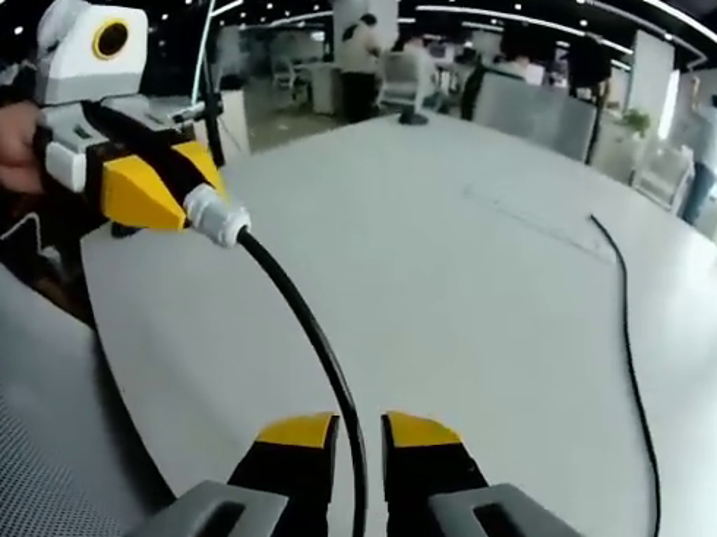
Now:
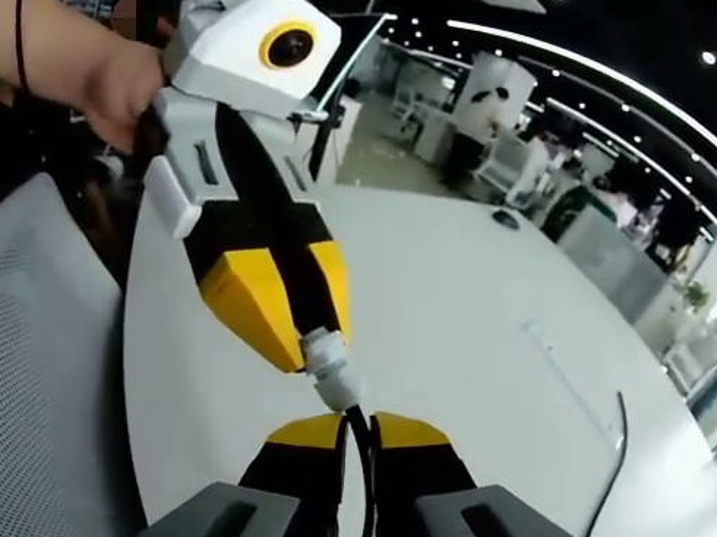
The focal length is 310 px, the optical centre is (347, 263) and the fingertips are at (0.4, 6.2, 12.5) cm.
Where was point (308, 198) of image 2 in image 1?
[166, 128]
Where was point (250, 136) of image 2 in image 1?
[111, 111]
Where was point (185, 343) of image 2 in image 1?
[158, 336]
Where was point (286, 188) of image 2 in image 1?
[145, 125]
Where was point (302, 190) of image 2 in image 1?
[161, 125]
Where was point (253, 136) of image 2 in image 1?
[113, 110]
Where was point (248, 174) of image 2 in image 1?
[113, 128]
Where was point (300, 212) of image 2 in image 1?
[160, 134]
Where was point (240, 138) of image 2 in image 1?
[103, 114]
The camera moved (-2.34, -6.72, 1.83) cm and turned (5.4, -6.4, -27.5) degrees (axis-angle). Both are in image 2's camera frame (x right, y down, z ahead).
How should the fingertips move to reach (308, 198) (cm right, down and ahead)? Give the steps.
Match in image 1: (166, 128)
Lens distortion: too large to triangulate
Depth: about 13.9 cm
Right of the camera = (x - centre x) * depth / focal length = (308 - 347) * 13.9 / 310 = -1.7 cm
Down from the camera = (y - centre y) * depth / focal length = (198 - 263) * 13.9 / 310 = -2.9 cm
Offset = (right, down, depth) - fingertips = (-1.7, -2.9, 13.9) - (0.4, 6.2, 12.5) = (-2.1, -9.1, 1.4) cm
Between the fingers? no
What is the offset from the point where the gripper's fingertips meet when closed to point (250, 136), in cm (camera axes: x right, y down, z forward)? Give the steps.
Match in image 1: (111, 111)
Lens distortion: too large to triangulate
Depth: about 13.4 cm
Right of the camera: about -4.6 cm
Down from the camera: about -6.1 cm
Offset = (right, down, depth) - fingertips = (-4.6, -6.1, 13.4) - (0.4, 6.2, 12.5) = (-5.0, -12.3, 0.9) cm
Between the fingers? no
